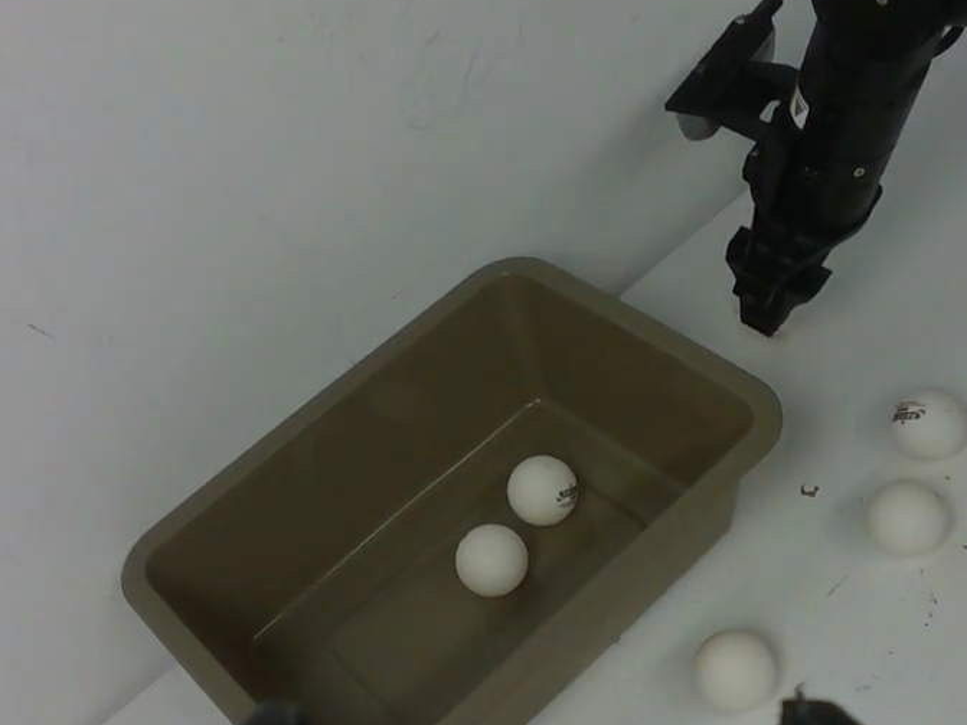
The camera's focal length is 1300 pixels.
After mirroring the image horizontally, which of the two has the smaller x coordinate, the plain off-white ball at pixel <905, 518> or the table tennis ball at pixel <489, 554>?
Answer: the plain off-white ball
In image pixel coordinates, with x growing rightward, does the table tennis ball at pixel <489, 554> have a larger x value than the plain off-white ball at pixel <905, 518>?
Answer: no
